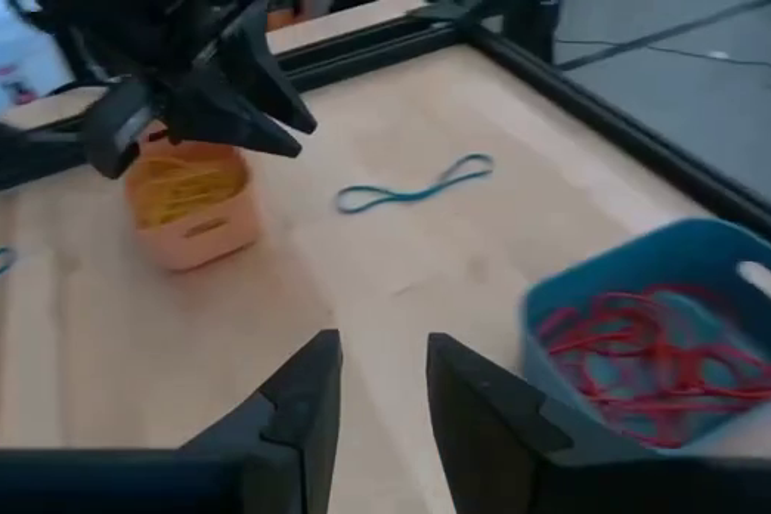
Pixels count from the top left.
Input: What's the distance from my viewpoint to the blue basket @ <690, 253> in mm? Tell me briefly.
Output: Estimated at 297 millimeters.
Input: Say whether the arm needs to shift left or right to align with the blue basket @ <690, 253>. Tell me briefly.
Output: I'd say right.
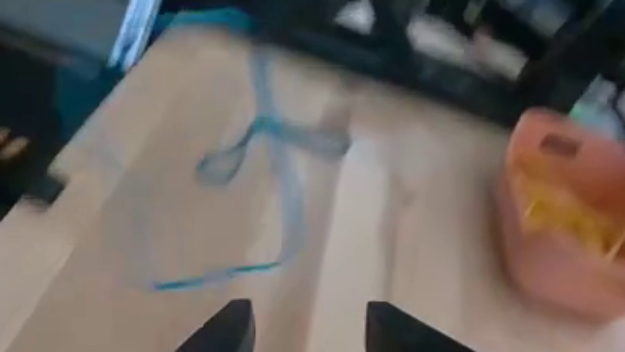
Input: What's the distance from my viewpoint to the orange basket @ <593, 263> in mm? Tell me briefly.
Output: Estimated at 315 millimeters.
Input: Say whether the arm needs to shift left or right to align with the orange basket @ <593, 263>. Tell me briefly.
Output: I'd say right.
